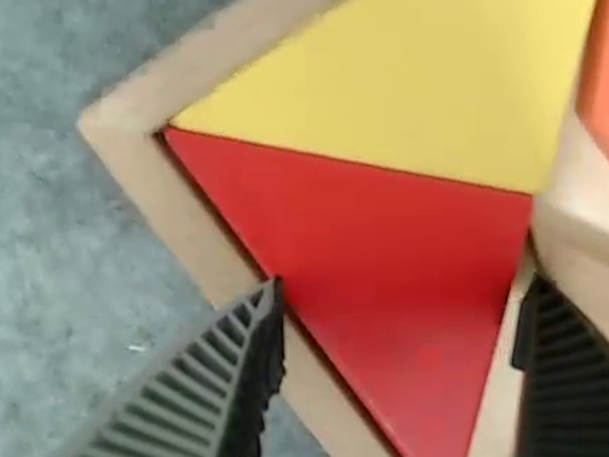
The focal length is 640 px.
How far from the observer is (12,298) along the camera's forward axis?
5.22 inches

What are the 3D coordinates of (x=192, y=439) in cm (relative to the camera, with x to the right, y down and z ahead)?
(-1.5, 2.8, 8.9)

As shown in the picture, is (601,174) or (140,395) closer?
(140,395)

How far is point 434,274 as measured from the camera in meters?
0.120

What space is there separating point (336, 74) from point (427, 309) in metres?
0.047

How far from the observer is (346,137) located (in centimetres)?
11.5

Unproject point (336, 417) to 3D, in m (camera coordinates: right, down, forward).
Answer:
(0.006, 0.037, 0.128)

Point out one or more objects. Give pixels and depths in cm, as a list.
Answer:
- yellow triangle (437, 84): 11.2 cm
- red triangle (380, 256): 12.0 cm

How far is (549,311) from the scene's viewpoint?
11.1 cm

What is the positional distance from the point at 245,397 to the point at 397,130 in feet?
0.172

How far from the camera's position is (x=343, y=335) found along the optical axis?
0.406 feet

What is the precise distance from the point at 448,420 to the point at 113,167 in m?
0.080

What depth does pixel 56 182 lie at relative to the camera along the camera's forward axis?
12.7 cm

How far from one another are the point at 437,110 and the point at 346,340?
47 mm

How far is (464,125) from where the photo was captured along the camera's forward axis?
0.114 meters

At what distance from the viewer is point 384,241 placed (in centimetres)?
11.9

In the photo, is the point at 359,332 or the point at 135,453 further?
the point at 359,332

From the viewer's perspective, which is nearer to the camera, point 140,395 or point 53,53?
point 140,395
